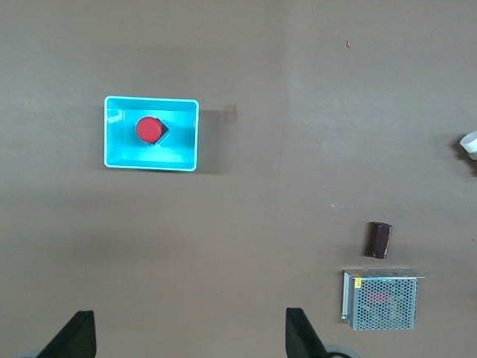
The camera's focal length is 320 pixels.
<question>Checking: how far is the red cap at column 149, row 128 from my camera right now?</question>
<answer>19.4 in</answer>
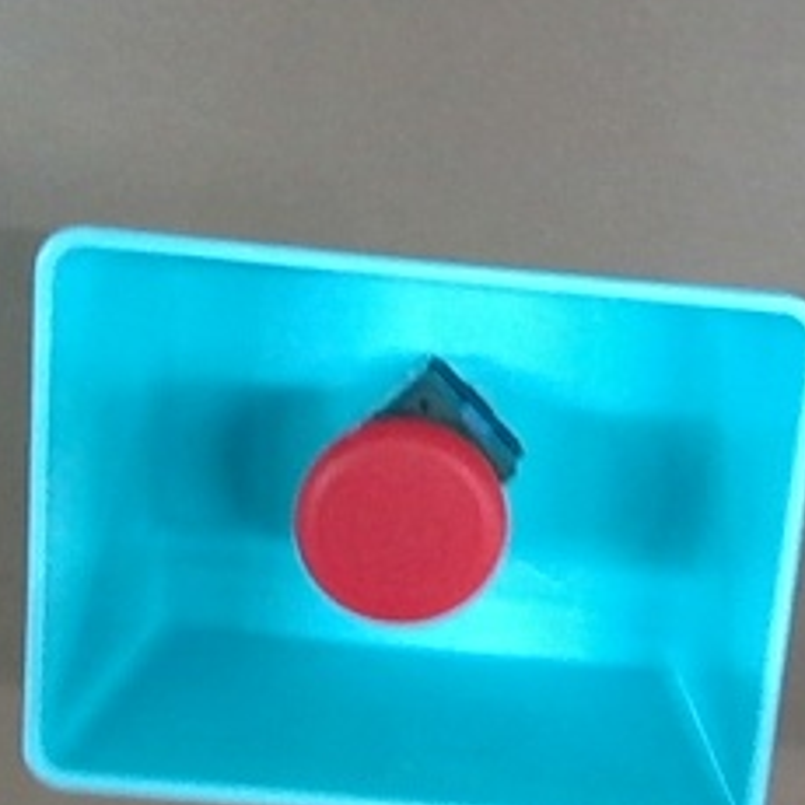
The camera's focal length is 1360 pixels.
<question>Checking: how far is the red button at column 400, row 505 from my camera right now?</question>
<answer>9.8 in</answer>
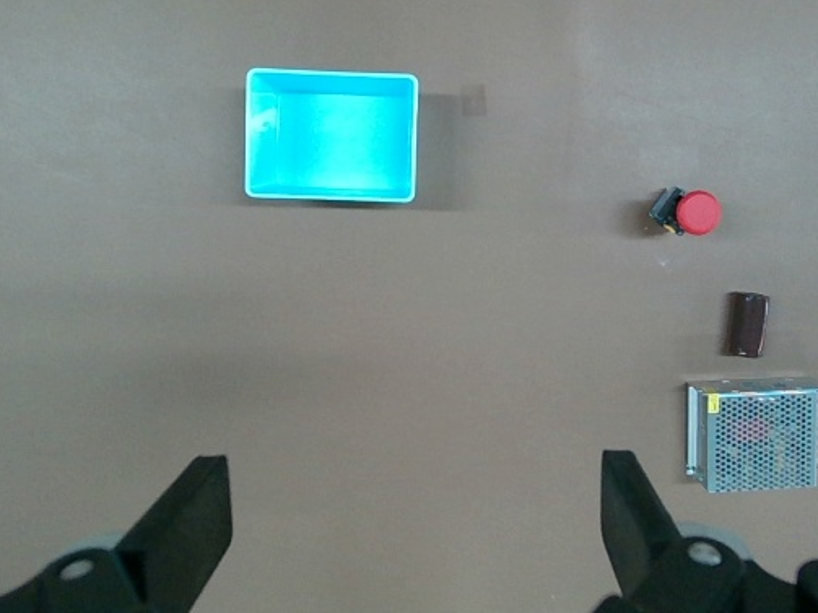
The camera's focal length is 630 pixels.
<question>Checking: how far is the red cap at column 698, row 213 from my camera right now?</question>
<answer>21.9 in</answer>
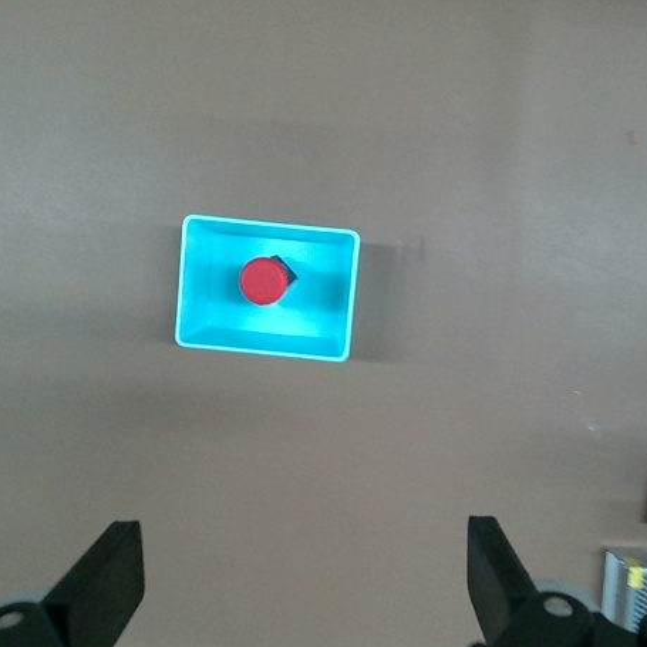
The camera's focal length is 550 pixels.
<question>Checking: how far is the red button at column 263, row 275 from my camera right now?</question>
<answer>17.6 in</answer>
